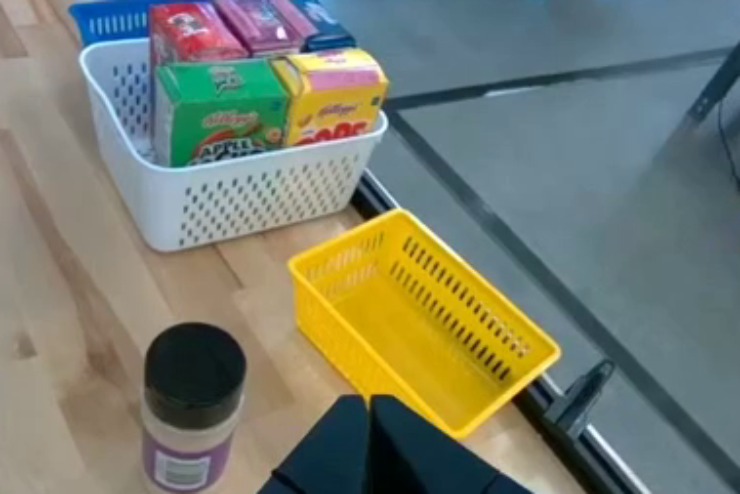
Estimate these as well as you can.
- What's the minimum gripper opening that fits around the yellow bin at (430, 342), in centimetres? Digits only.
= 11.4
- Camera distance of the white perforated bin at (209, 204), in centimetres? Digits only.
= 42.5
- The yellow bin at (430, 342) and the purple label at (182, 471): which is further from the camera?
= yellow bin
